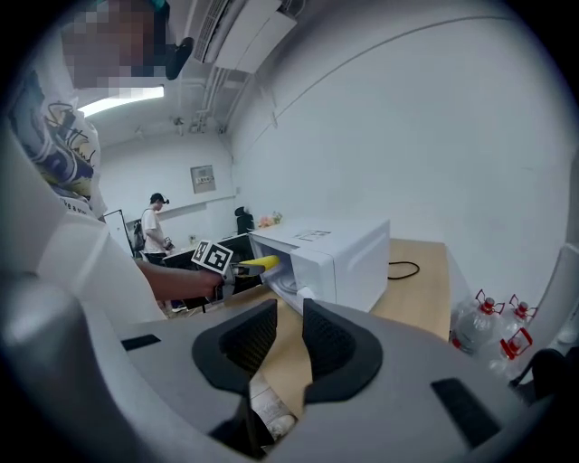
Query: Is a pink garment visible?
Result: No.
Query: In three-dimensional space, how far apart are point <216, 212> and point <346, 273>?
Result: 3.165 metres.
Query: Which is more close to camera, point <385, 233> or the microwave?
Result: The microwave.
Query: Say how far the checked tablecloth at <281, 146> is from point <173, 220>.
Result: Not found.
